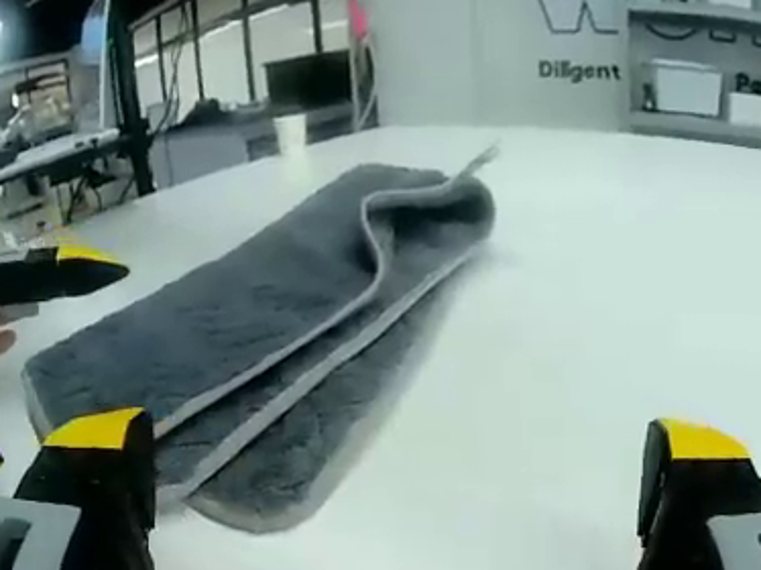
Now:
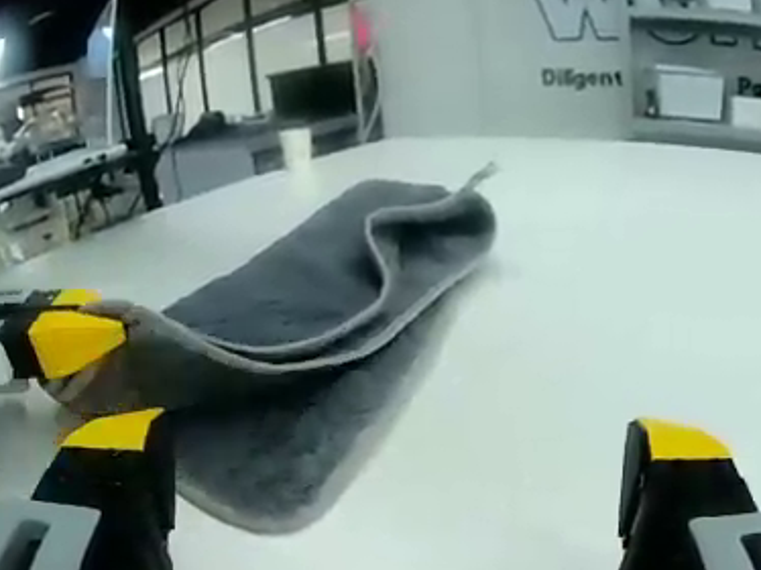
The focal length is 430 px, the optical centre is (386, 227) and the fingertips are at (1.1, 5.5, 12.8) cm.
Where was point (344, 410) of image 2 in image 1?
[336, 401]
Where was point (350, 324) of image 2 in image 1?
[344, 312]
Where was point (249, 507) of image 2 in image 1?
[237, 504]
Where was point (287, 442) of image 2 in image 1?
[277, 435]
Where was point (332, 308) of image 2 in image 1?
[325, 295]
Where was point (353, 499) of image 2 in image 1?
[346, 495]
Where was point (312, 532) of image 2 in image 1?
[302, 530]
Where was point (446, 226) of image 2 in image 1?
[443, 212]
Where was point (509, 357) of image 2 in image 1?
[508, 346]
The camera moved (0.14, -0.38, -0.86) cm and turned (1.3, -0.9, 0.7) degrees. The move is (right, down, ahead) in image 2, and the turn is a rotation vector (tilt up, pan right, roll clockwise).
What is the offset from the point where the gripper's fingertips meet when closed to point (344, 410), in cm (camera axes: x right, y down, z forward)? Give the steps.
In image 1: (336, 401)
Lens distortion: small
Corrected for the turn = (336, 401) rotated by (-1.3, 0.9, -0.7) degrees = (345, 413)
Parallax in y = 413 - 410 = 3 px, too small to triangulate
Estimated depth ≈ 19.3 cm
Right of the camera ≈ -2.0 cm
Down from the camera ≈ 8.8 cm
From the fingertips = (right, down, depth) - fingertips = (-2.0, 8.8, 19.3) - (1.1, 5.5, 12.8) = (-3.1, 3.3, 6.5) cm
Between the fingers? no
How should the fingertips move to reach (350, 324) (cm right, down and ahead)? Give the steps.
In image 1: (344, 312)
Lens distortion: small
Corrected for the turn = (344, 312) rotated by (-1.3, 0.9, -0.7) degrees = (352, 323)
Parallax in x = 352 - 350 = 2 px, too small to triangulate
Estimated depth ≈ 23.7 cm
Right of the camera ≈ -2.0 cm
Down from the camera ≈ 5.5 cm
From the fingertips = (right, down, depth) - fingertips = (-2.0, 5.5, 23.7) - (1.1, 5.5, 12.8) = (-3.1, 0.0, 10.9) cm
Between the fingers? no
